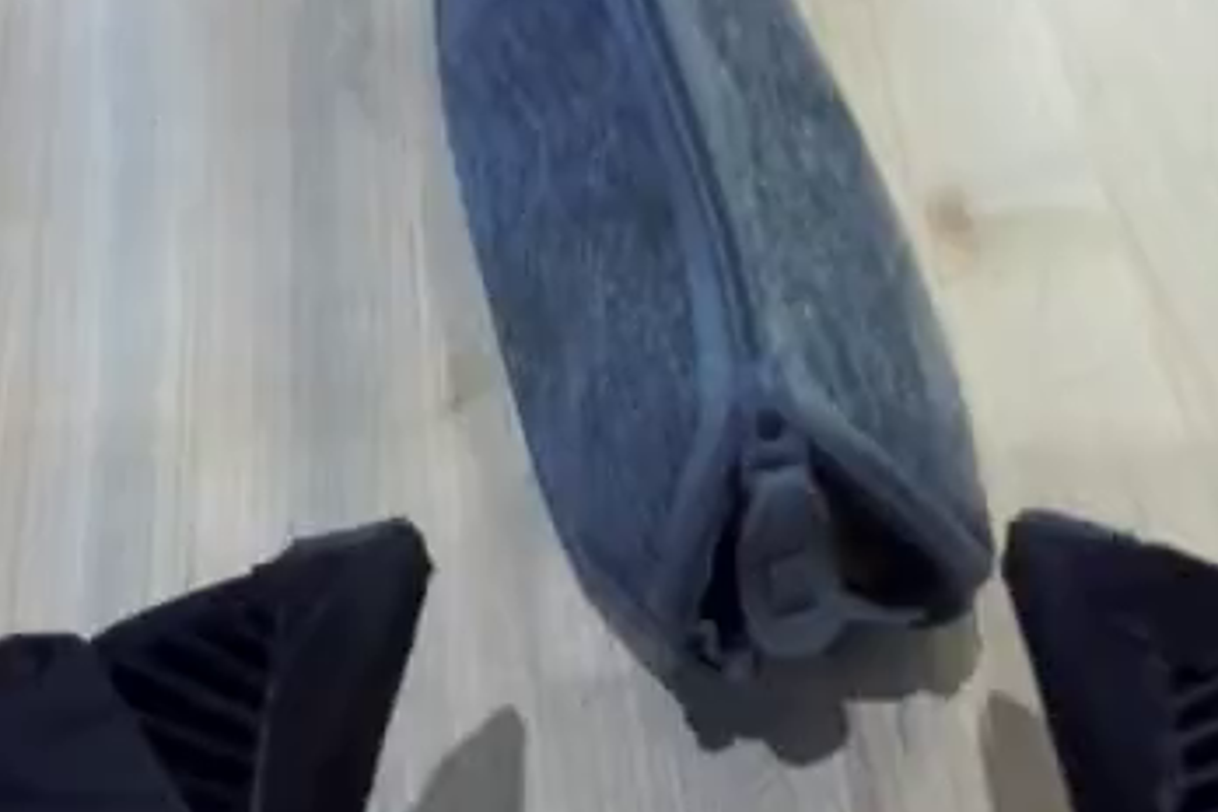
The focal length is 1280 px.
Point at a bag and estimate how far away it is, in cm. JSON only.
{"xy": [712, 309], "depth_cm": 21.8}
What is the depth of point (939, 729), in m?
0.265
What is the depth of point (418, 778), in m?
0.266
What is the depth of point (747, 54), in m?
0.249
